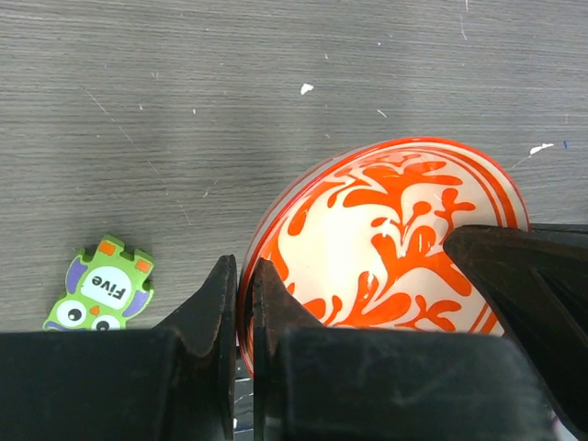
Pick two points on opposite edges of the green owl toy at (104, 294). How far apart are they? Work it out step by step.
Real size ≈ 5.1 cm
Edges: (66, 277), (141, 311)
Apparent size = √((141 − 66)² + (311 − 277)²) = 82 px
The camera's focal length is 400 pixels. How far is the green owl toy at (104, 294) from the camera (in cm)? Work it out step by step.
Depth = focal length × real size ÷ apparent size = 400 × 5.1 ÷ 82 = 24.9 cm
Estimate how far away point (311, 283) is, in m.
0.162
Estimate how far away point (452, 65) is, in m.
0.314
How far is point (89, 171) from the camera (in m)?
0.254
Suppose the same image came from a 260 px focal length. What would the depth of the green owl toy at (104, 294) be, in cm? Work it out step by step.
Depth = focal length × real size ÷ apparent size = 260 × 5.1 ÷ 82 = 16.2 cm
